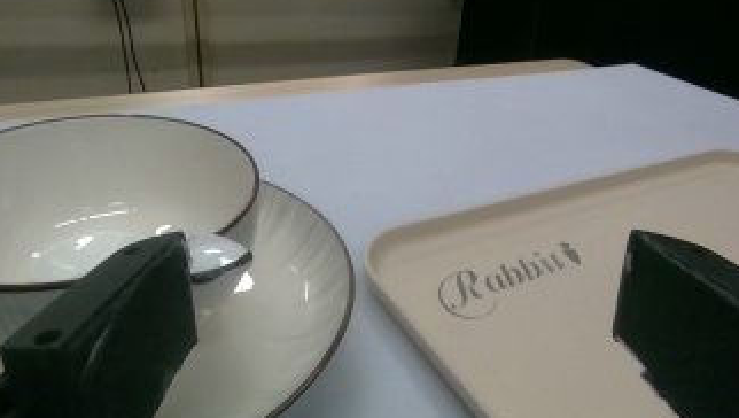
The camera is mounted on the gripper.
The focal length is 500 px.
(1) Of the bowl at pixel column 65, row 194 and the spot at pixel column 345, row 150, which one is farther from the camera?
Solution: spot at pixel column 345, row 150
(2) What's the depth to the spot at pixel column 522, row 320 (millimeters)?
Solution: 237
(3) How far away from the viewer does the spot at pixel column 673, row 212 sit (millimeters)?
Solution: 343
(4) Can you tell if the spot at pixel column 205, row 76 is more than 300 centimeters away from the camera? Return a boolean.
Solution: false
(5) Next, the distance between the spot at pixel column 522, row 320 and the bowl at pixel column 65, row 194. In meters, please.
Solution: 0.211
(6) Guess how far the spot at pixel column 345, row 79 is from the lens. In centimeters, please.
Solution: 58.3
